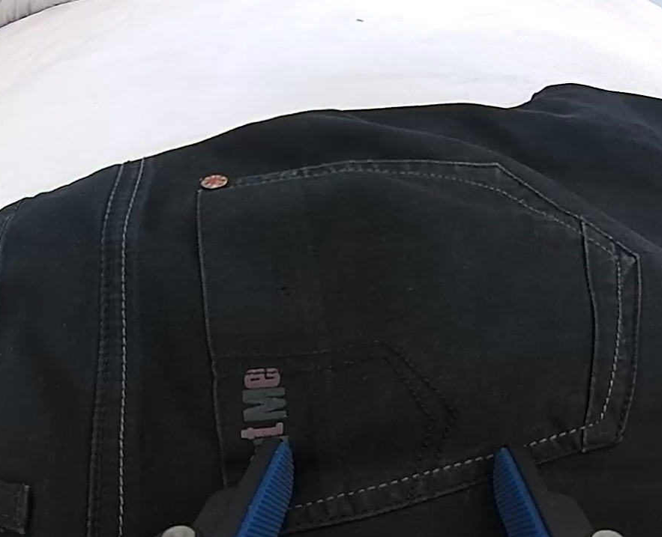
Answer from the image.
Q1. Work out how far pixel (221, 308) is from the camera's viewpoint. (in cm) Answer in JSON.
A1. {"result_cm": 14.4}

Q2. Guess how far the white bed at (257, 40) is from the lens. (in cm) Answer in JSON.
A2. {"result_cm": 37.1}

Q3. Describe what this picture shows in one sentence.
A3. A dark pair of pants with a stitched pocket and partly visible colored lettering lies on a white surface, with two blue-tipped gripper fingers at the bottom edge.

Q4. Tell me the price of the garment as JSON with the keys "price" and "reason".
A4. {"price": null, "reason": "The price can't be told from the photo."}

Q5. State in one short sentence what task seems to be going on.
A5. The gripper seems to be handling a garment, perhaps to pick it up or fold it.

Q6. What depth does the camera see pixel (480, 292) at (cm)? Answer in JSON.
A6. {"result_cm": 13.8}

